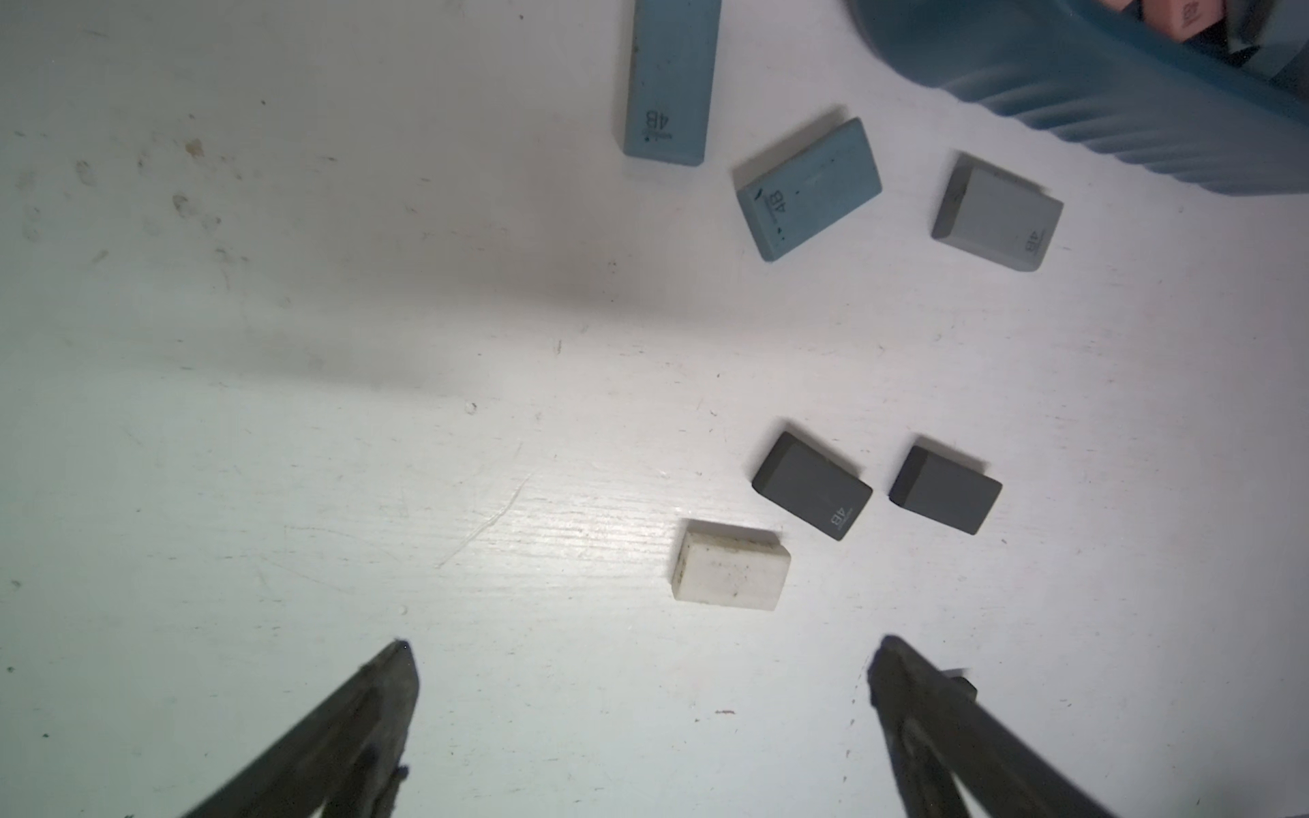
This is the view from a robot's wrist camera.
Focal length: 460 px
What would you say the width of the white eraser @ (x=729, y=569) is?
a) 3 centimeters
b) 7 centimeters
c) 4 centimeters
a
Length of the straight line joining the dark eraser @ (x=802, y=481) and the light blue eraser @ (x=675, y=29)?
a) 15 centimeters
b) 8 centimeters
a
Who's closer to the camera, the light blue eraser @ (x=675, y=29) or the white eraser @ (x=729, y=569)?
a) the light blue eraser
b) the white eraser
a
